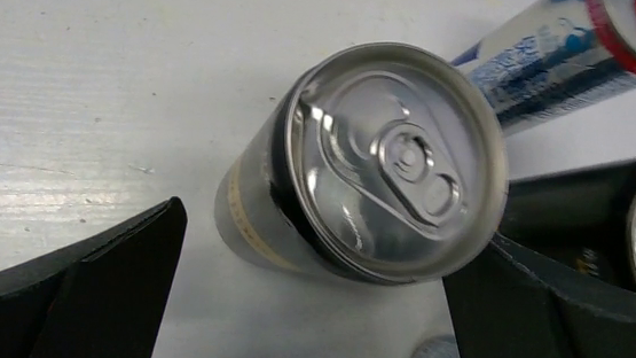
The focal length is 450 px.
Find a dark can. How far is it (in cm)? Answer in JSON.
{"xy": [371, 180], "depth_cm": 9.8}
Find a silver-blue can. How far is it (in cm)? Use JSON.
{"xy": [611, 31], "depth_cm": 15.8}
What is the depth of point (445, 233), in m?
0.102
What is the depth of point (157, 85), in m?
0.229
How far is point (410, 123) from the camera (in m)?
0.102
